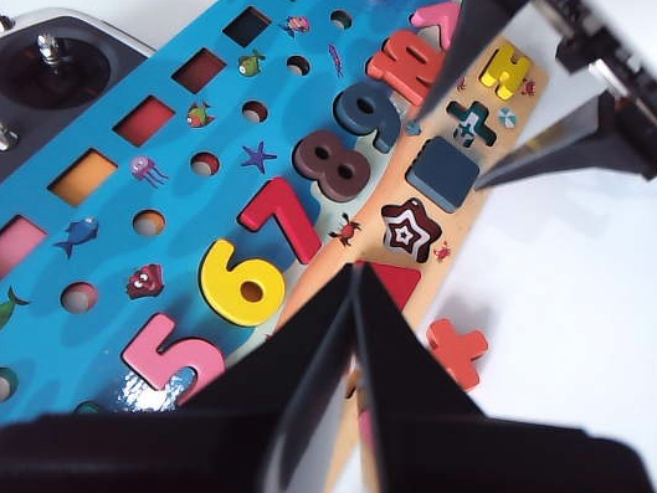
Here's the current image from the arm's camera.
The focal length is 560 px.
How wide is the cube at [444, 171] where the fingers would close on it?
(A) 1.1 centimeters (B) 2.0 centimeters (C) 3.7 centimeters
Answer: C
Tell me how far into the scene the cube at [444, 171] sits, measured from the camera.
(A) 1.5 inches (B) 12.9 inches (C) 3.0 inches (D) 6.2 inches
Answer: B
